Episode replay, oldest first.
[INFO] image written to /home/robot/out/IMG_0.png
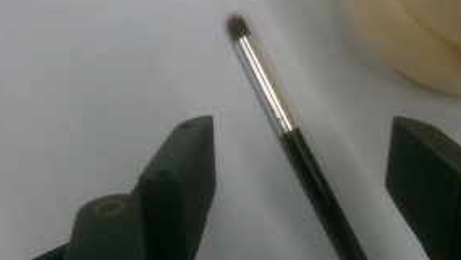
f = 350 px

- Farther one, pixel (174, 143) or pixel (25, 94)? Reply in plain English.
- pixel (25, 94)
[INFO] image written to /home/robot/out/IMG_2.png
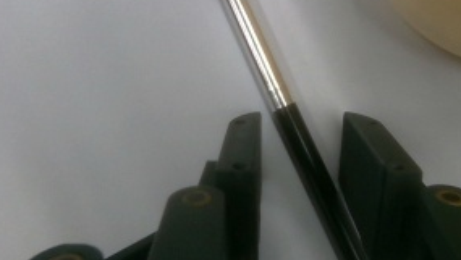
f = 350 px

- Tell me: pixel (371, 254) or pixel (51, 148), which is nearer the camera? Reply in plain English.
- Going with pixel (371, 254).
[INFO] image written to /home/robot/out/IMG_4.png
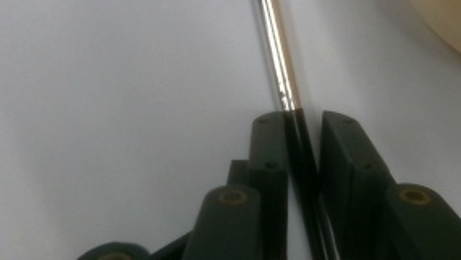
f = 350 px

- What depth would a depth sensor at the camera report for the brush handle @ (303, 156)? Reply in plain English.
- It's about 9.2 cm away.
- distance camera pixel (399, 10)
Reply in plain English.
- Its depth is about 10.7 cm.
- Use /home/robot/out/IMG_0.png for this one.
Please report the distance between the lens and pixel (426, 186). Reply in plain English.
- I'd estimate 7.8 cm.
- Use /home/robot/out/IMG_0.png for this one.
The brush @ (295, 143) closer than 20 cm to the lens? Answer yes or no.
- yes
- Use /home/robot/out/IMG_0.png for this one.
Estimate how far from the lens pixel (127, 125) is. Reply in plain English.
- About 14.5 cm.
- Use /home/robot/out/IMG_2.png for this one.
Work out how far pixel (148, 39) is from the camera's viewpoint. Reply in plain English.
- The depth is 12.1 cm.
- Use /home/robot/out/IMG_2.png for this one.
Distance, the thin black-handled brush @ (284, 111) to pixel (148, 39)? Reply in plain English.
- Roughly 5.2 cm in a straight line.
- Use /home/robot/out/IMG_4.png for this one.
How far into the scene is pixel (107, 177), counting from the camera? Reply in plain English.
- It's roughly 11.9 cm from the lens.
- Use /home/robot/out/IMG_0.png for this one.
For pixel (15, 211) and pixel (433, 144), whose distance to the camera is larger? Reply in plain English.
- Pixel (15, 211) is further.
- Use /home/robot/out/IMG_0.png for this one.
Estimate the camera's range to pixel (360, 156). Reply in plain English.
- I'd say 13.3 cm.
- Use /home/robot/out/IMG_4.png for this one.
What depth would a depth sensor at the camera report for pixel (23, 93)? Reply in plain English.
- Roughly 12.1 cm from the viewpoint.
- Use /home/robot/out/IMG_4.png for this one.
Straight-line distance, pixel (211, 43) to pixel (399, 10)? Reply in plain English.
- 6.2 cm
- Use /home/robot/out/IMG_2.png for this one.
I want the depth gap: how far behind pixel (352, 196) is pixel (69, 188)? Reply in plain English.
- My estimate is 3.9 cm.
